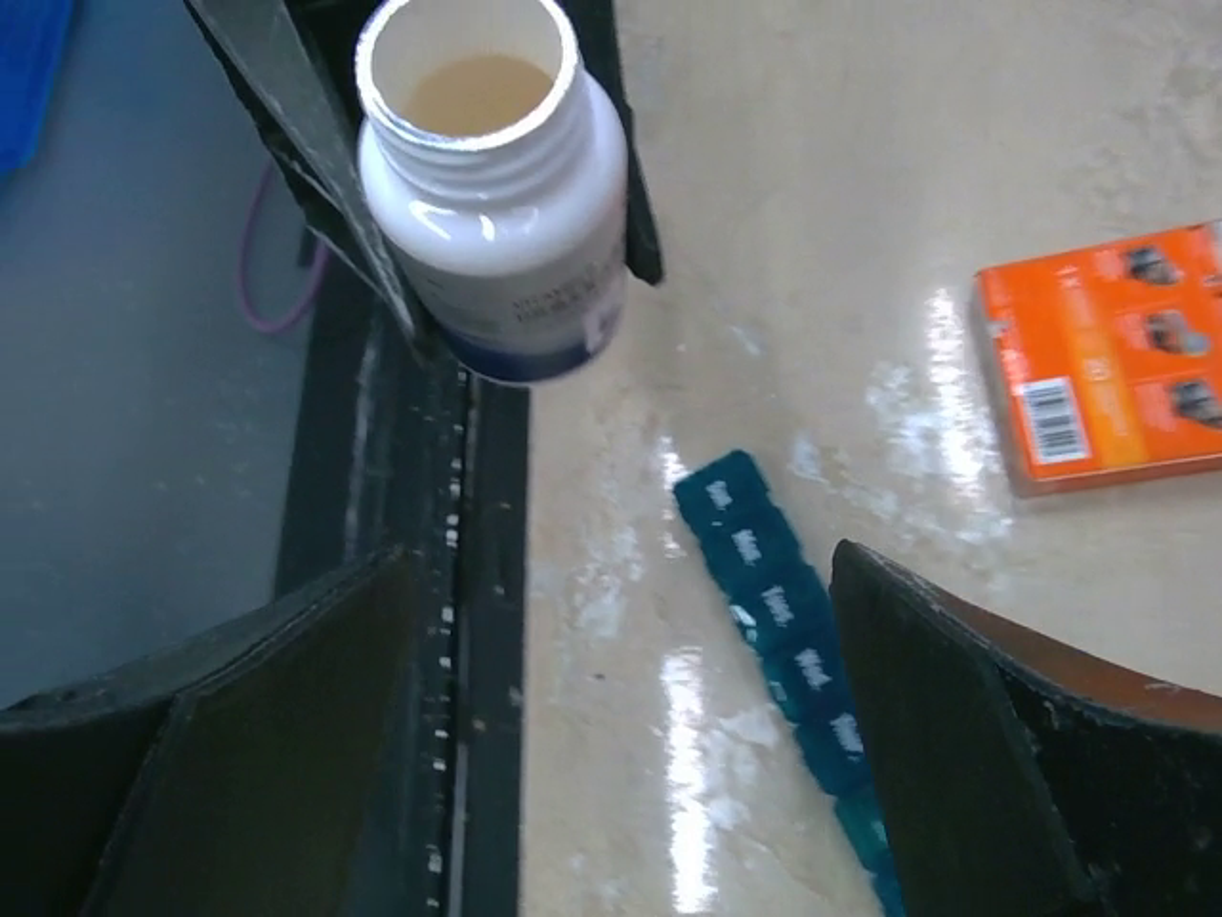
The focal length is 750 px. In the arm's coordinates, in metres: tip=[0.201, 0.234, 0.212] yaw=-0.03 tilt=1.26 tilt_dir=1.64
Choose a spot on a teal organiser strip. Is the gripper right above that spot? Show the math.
Teal organiser strip: at (778, 600)
Spot straight below the gripper: (757, 662)
Error right in the image ≈ 0.010 m
Error up in the image ≈ 0.024 m
Image right, in the arm's axes = (cos(yaw), sin(yaw)) = (cos(-0.03), sin(-0.03)) = (1.000, -0.030)
Image up, in the arm's axes = (-sin(yaw), cos(yaw)) = (0.030, 1.000)
Move = error right × image right + error up × image up = 0.010 × (1.000, -0.030) + 0.024 × (0.030, 1.000) = (0.011, 0.024) m
Goal = tip + move = (0.201, 0.234) + (0.011, 0.024) = (0.212, 0.258) m
Distance to move = √(0.011² + 0.024²) = 0.026 m
Lined up (within 0.02 m)? 0.026 ≥ 0.02, so no
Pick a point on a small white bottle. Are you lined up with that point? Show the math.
Small white bottle: at (503, 218)
Spot straight below the gripper: (757, 662)
Error right in the image ≈ -0.006 m
Error up in the image ≈ 0.050 m
Image right, in the arm's axes = (cos(yaw), sin(yaw)) = (cos(-0.03), sin(-0.03)) = (1.000, -0.030)
Image up, in the arm's axes = (-sin(yaw), cos(yaw)) = (0.030, 1.000)
Move = error right × image right + error up × image up = -0.006 × (1.000, -0.030) + 0.050 × (0.030, 1.000) = (-0.005, 0.050) m
Goal = tip + move = (0.201, 0.234) + (-0.005, 0.050) = (0.196, 0.284) m
Distance to move = √((-0.005)² + 0.050²) = 0.050 m
Lined up (within 0.02 m)? 0.050 ≥ 0.02, so no
